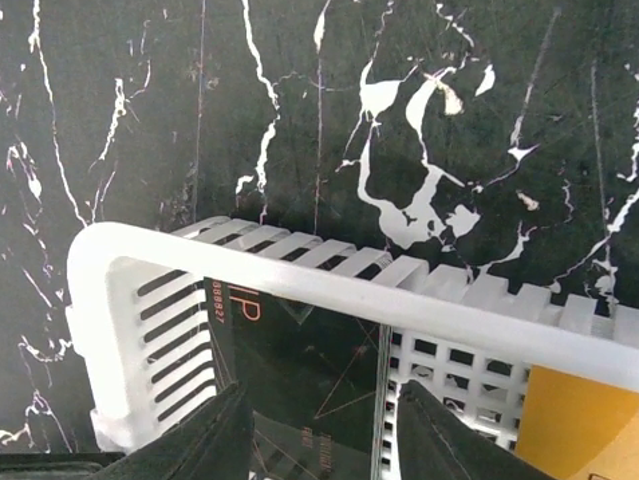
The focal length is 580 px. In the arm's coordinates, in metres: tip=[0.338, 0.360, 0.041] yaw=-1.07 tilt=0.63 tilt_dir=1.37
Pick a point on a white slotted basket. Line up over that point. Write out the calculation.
White slotted basket: at (477, 333)
Going straight down, the gripper lands at: (341, 371)
Offset right in the image ≈ 0.042 m
Offset up in the image ≈ 0.039 m
Image right, in the arm's axes = (cos(yaw), sin(yaw)) = (cos(-1.07), sin(-1.07)) = (0.480, -0.877)
Image up, in the arm's axes = (-sin(yaw), cos(yaw)) = (0.877, 0.480)
Move = offset right × image right + offset up × image up = 0.042 × (0.480, -0.877) + 0.039 × (0.877, 0.480) = (0.054, -0.018) m
Goal = tip + move = (0.338, 0.360) + (0.054, -0.018) = (0.392, 0.342) m
Length of the move = √(0.054² + (-0.018)²) = 0.057 m
Lined up before moving (within 0.02 m)? 0.057 ≥ 0.02, so no
